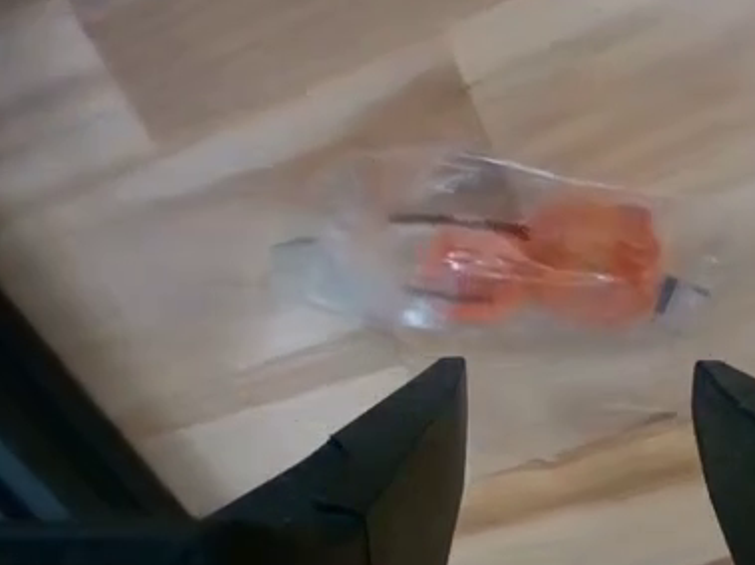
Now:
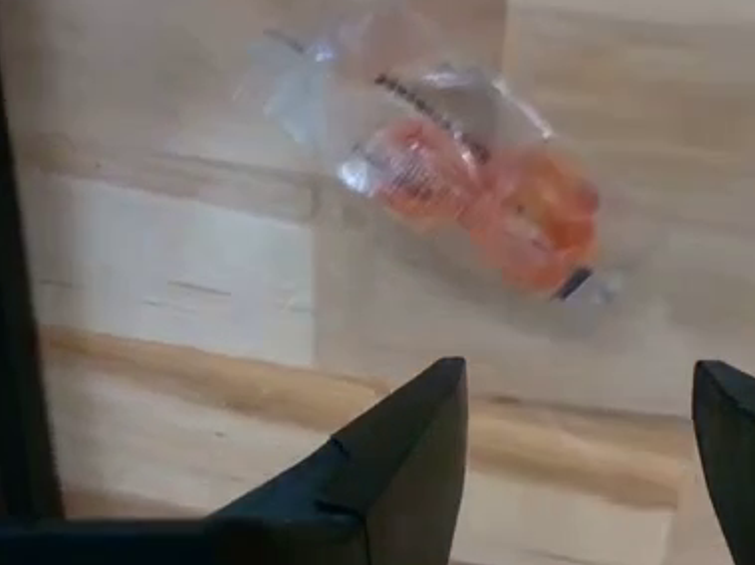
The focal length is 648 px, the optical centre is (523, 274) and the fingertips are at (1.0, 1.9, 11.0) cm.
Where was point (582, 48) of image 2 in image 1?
[554, 83]
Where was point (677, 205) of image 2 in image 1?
[724, 174]
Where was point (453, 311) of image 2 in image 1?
[567, 373]
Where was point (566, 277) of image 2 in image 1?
[657, 294]
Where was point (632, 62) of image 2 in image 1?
[607, 68]
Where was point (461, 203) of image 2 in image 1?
[526, 286]
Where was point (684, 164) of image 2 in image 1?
[709, 133]
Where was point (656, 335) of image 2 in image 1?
out of view
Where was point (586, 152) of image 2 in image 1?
[611, 175]
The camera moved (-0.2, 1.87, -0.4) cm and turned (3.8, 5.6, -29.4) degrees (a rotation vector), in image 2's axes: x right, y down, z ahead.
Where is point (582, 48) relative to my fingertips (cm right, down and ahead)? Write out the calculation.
Same point in image 1: (554, 83)
Lens distortion: small
Without the rotation = (554, 83) rotated by (-3.8, -5.6, 29.4) degrees = (571, 151)
Shift in y = 151 - 48 = 103 px
Pixels from centre = 151 - 274 = -123 px
Depth = (focal length · move down - pixels from centre · move ahead) / shift = (648 · 1.87 - (-123) · (-0.4)) / 103 = (1211.76 - 49.2) / 103 = 1162.56 / 103 = 11.3 cm
Right of the camera = (x - centre x) · depth / focal length = (582 - 523) · 11.3 / 648 = 1.0 cm
Down from the camera = (y - centre y) · depth / focal length = (48 - 274) · 11.3 / 648 = -3.9 cm
From the fingertips = (right, down, depth) - fingertips = (1.0, -3.9, 11.3) - (1.0, 1.9, 11.0) = (0.0, -5.8, 0.3) cm
Is that point where the fingertips would close? no
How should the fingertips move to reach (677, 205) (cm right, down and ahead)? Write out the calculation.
Same point in image 1: (724, 174)
Lens distortion: small
Without the rotation = (724, 174) rotated by (-3.8, -5.6, 29.4) degrees = (670, 310)
Shift in y = 310 - 205 = 105 px
Pixels from centre = 310 - 274 = 36 px
Depth = (focal length · move down - pixels from centre · move ahead) / shift = (648 · 1.87 - 36 · (-0.4)) / 105 = (1211.76 - (-14.4)) / 105 = 1226.16 / 105 = 11.7 cm
Right of the camera = (x - centre x) · depth / focal length = (677 - 523) · 11.7 / 648 = 2.8 cm
Down from the camera = (y - centre y) · depth / focal length = (205 - 274) · 11.7 / 648 = -1.2 cm
From the fingertips = (right, down, depth) - fingertips = (2.8, -1.2, 11.7) - (1.0, 1.9, 11.0) = (1.8, -3.1, 0.7) cm
Is that point where the fingertips would close? no
